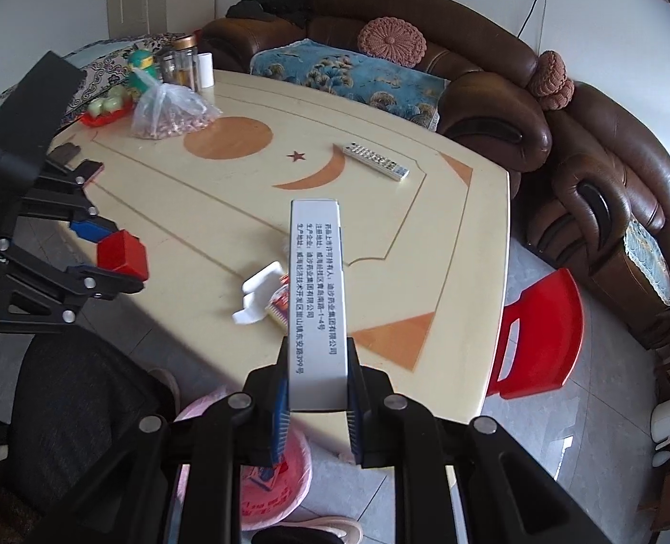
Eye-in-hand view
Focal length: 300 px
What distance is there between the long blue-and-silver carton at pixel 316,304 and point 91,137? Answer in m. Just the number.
0.91
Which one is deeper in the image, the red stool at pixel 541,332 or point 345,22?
point 345,22
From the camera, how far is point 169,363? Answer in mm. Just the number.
728
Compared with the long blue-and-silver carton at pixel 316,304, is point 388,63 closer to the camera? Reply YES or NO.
NO
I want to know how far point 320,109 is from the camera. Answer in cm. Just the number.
72
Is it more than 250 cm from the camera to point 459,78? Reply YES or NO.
NO
